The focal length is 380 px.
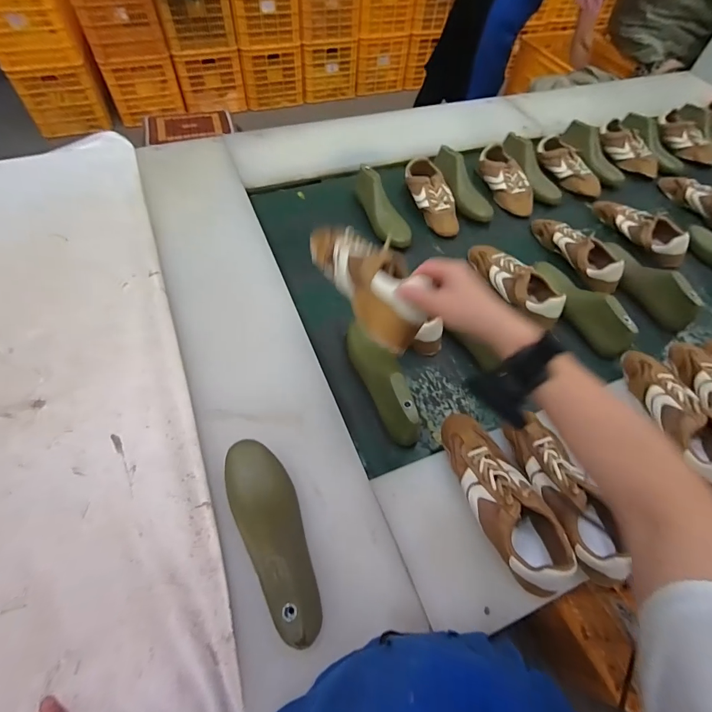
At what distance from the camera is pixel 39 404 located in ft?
2.070

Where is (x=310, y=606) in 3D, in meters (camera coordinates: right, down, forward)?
(-0.055, 0.303, 0.457)

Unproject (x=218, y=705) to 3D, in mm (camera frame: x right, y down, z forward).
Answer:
(-159, 406, 439)

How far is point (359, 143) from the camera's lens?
1.178m

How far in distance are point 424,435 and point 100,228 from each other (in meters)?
0.898

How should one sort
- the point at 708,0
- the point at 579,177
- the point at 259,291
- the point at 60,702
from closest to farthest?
the point at 60,702 → the point at 259,291 → the point at 579,177 → the point at 708,0

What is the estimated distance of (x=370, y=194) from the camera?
977 millimetres

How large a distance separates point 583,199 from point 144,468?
1313 millimetres

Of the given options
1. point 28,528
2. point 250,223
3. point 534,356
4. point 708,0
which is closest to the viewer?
point 534,356

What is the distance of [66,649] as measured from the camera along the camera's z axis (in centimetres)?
46.1

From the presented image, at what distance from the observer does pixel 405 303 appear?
1.381ft

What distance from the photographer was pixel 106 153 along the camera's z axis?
1.050m

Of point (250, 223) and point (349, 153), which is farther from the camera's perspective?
point (349, 153)

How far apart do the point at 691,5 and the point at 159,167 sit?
2246 millimetres

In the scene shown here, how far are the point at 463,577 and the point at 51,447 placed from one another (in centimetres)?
66.0

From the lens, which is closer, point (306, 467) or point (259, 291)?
point (306, 467)

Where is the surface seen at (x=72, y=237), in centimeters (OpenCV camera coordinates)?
(-65.2, -27.3, 87.2)

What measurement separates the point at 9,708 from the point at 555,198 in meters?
1.460

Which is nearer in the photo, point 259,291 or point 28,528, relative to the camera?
point 28,528

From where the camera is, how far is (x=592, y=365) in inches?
33.89

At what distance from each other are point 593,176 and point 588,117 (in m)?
0.324

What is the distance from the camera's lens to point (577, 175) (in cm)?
113.4

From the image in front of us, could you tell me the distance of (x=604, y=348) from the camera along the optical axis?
2.659ft
